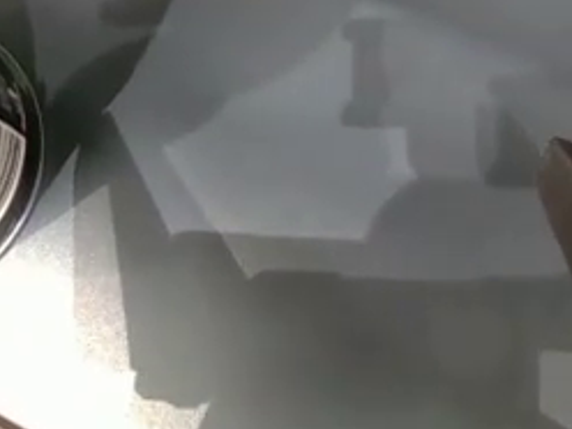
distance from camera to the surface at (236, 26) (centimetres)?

The surface at (236, 26) sits about 18.3 centimetres away.

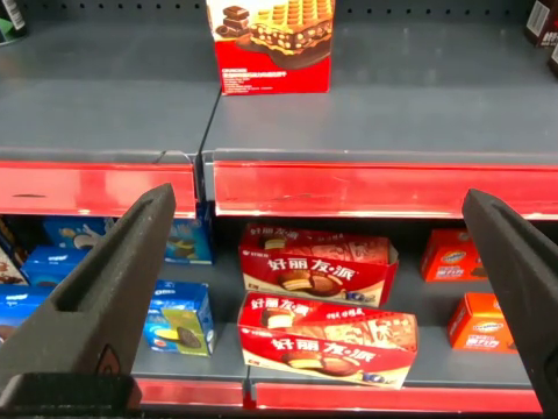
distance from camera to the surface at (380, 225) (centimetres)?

The surface at (380, 225) sits about 72.3 centimetres away.

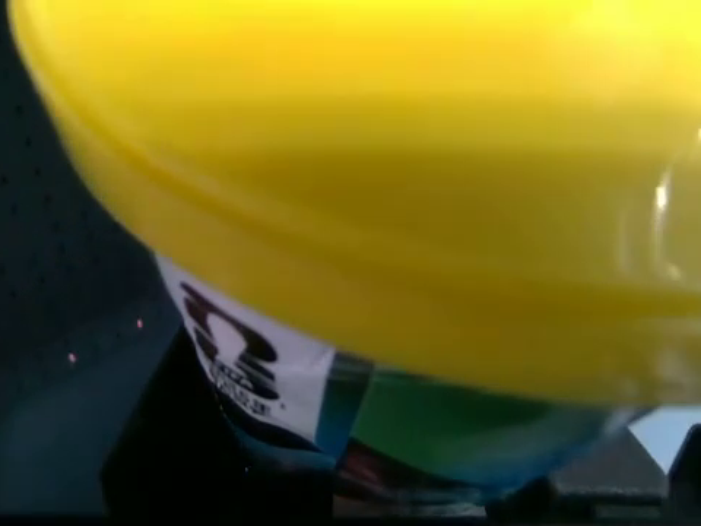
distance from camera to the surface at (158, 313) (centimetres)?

The surface at (158, 313) sits about 49.6 centimetres away.

